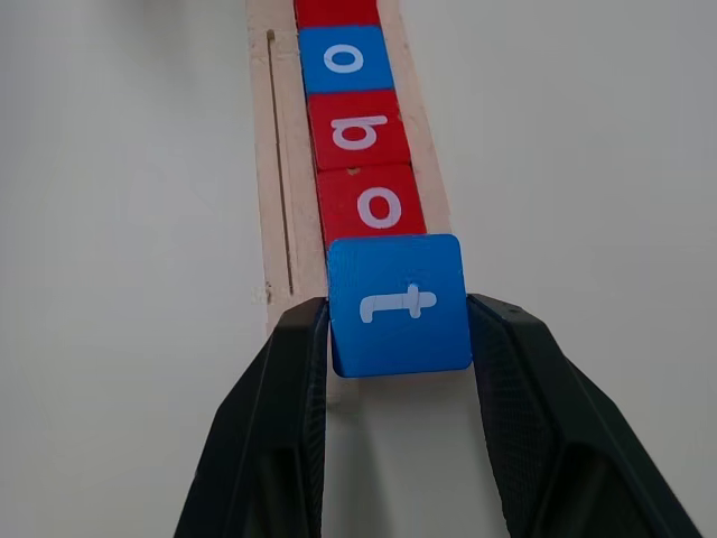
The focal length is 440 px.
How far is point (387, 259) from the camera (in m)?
0.100
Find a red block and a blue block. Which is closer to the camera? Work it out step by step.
Red block: pixel (372, 201), depth: about 13.3 cm
Blue block: pixel (397, 288), depth: about 9.8 cm
Comparison: 9.8 < 13.3
Closer: blue block
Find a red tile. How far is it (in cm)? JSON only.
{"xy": [362, 17], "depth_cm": 16.3}
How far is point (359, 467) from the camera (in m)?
0.121
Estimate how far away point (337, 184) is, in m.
0.135
